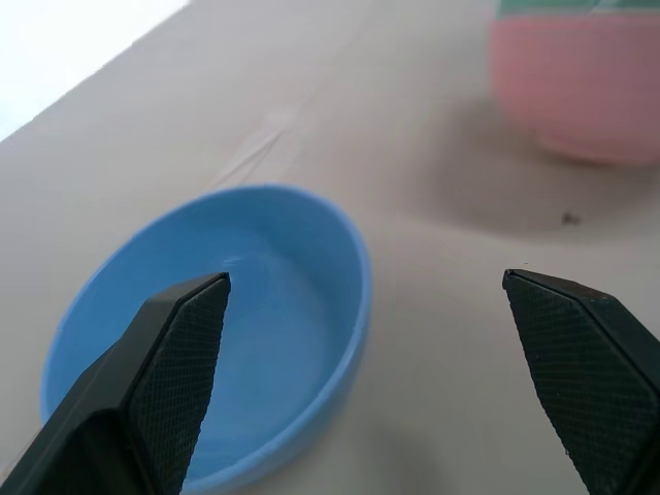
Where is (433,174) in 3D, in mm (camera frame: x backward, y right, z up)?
(-254, 64, 46)

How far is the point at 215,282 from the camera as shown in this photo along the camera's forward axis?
0.096m

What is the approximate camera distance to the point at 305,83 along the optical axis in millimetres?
388

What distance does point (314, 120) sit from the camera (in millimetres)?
341

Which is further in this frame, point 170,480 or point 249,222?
point 249,222

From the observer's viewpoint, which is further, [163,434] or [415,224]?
[415,224]

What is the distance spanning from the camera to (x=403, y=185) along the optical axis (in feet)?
0.838

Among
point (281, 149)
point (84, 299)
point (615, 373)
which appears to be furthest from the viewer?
point (281, 149)

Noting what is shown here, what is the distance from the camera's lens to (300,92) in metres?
0.379

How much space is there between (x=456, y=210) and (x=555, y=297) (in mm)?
153

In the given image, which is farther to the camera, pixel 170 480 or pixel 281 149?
pixel 281 149

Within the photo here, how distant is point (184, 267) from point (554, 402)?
0.186m

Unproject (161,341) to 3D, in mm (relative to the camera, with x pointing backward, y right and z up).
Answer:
(-67, -28, -15)

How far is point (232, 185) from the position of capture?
314mm

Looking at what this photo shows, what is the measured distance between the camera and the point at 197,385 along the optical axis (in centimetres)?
7.9

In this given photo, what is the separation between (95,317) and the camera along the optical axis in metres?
0.189

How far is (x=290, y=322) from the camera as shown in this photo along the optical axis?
0.667ft

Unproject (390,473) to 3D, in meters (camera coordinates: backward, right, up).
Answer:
(-0.139, 0.021, -0.078)

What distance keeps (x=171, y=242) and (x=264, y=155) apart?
137mm

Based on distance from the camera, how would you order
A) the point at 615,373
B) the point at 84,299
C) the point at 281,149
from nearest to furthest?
the point at 615,373 → the point at 84,299 → the point at 281,149

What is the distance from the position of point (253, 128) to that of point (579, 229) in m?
0.269

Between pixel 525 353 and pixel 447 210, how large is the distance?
0.483ft
